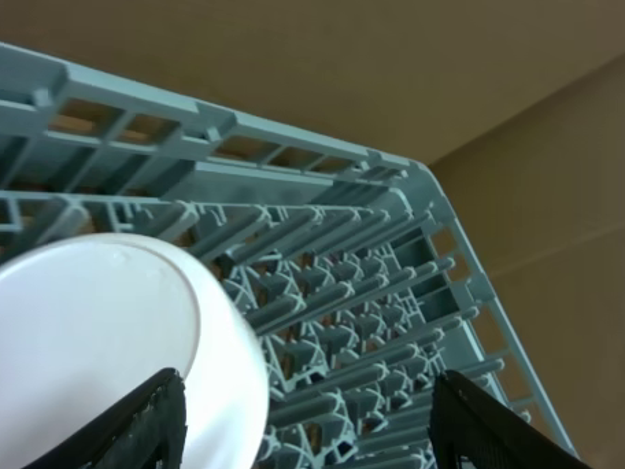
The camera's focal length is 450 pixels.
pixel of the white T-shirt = white T-shirt not visible
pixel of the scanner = not in view
